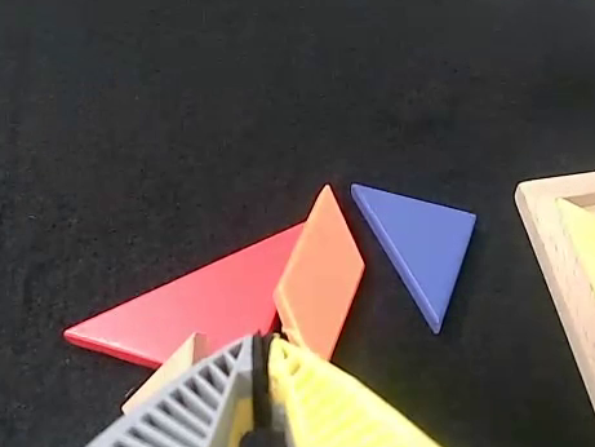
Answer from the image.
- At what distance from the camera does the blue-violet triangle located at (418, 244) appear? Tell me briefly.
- The distance between the lens and the blue-violet triangle located at (418, 244) is 20.7 cm.
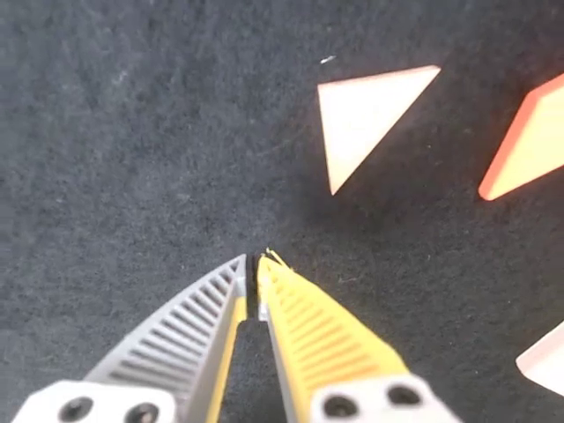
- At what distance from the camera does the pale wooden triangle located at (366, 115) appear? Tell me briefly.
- The distance between the lens and the pale wooden triangle located at (366, 115) is 12.0 cm.
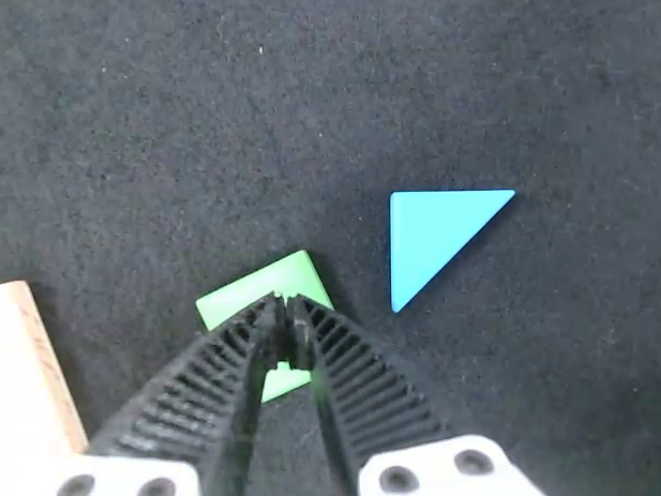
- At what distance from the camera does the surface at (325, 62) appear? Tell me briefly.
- The distance between the lens and the surface at (325, 62) is 14.8 cm.
